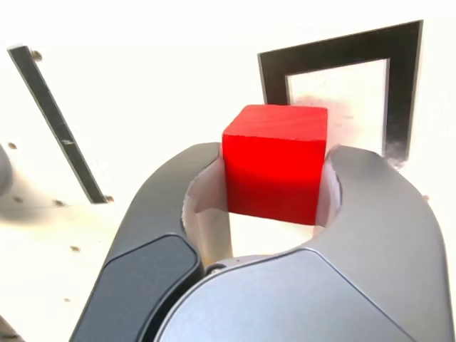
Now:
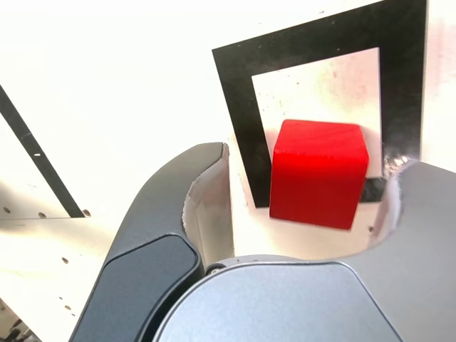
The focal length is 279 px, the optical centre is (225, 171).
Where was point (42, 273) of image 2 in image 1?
[46, 264]
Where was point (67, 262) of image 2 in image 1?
[78, 251]
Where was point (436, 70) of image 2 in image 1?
[426, 77]
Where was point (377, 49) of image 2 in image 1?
[387, 59]
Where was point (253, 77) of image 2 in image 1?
[286, 76]
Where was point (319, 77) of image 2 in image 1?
[341, 79]
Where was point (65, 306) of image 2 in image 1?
[64, 299]
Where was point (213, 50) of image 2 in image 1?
[258, 54]
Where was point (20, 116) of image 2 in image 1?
[56, 105]
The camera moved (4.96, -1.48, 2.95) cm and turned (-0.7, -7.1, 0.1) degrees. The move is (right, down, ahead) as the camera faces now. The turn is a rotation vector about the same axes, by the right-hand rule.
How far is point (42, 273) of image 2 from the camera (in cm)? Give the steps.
Match in image 1: (46, 264)
Lens distortion: small
With the camera's turn undone = (46, 264) rotated by (0.7, 7.1, -0.1) degrees = (92, 254)
Disparity in x = 92 - 42 = 50 px
Pixels from centre = 92 - 225 = -133 px
Depth = (focal length * move right - pixels from centre * move ahead) / disparity = (279 * 4.96 - (-133) * 2.95) / 50 = (1383.84 - (-392.35)) / 50 = 1776.19 / 50 = 35.5 cm
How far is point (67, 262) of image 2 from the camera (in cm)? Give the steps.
Match in image 1: (78, 251)
Lens distortion: small
With the camera's turn undone = (78, 251) rotated by (0.7, 7.1, -0.1) degrees = (120, 243)
Disparity in x = 120 - 67 = 53 px
Pixels from centre = 120 - 225 = -105 px
Depth = (focal length * move right - pixels from centre * move ahead) / disparity = (279 * 4.96 - (-105) * 2.95) / 53 = (1383.84 - (-309.75)) / 53 = 1693.59 / 53 = 32.0 cm
